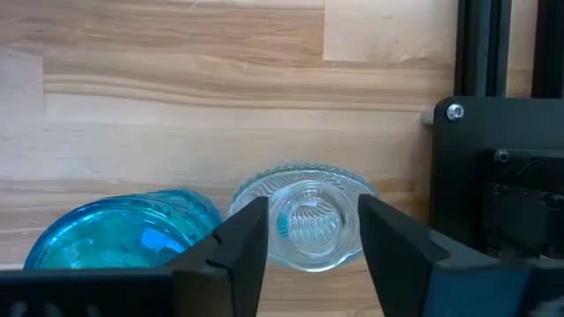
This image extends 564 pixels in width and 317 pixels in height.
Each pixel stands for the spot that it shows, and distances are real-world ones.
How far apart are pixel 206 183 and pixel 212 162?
0.014m

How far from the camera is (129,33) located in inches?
6.78

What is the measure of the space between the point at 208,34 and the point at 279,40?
0.044 m

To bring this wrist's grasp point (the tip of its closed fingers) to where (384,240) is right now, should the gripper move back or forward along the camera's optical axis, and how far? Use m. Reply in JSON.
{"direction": "back", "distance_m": 0.028}

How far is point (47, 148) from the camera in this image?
0.174 m

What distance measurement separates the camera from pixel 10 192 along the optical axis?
175mm

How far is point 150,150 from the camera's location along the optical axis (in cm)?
17.8

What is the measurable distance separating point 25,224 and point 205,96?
13.8 centimetres

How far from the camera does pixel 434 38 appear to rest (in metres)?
0.181

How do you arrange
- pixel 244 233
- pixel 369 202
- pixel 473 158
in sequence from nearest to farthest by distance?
1. pixel 244 233
2. pixel 369 202
3. pixel 473 158

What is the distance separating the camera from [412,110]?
184 mm

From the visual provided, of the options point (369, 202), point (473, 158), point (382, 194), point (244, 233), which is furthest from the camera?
point (382, 194)

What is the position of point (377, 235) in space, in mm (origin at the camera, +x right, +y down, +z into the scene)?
(27, 23, 86)

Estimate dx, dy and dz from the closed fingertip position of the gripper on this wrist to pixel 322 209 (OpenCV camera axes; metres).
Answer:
(0.004, 0.002, 0.009)

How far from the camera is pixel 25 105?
0.564 feet

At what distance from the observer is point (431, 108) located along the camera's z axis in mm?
182

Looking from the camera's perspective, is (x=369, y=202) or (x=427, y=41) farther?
(x=427, y=41)

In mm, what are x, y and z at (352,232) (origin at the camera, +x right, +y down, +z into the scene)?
(27, 30, 118)

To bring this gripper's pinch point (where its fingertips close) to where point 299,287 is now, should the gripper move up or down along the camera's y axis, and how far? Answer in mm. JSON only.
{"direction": "down", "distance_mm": 66}

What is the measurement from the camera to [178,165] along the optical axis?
0.179m

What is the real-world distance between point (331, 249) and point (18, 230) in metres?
0.195

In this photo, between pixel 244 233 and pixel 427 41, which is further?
pixel 427 41

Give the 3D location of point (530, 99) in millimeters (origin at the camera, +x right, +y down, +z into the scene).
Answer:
(142, -35, 165)

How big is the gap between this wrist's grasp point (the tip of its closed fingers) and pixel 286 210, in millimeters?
13

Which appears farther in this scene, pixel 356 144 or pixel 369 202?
pixel 356 144

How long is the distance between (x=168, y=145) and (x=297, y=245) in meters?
0.108

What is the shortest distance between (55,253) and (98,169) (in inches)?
3.28
